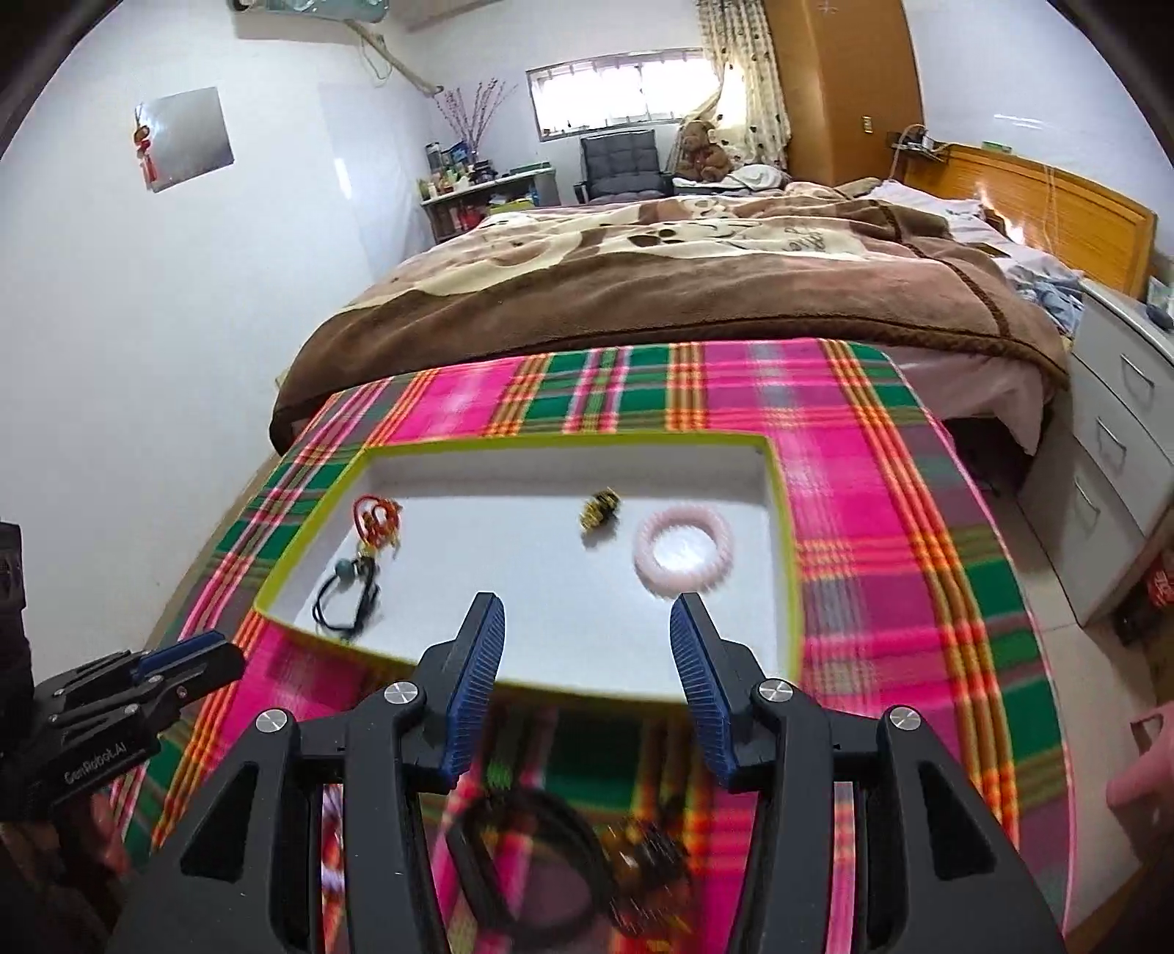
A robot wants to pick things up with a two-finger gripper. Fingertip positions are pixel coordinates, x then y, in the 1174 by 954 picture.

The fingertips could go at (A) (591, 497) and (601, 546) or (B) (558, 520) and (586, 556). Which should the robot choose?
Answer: A

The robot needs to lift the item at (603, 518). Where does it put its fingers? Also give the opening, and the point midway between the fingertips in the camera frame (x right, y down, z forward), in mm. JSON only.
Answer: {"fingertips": [[564, 545], [637, 495]], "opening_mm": 53, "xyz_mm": [10, 15, 250]}

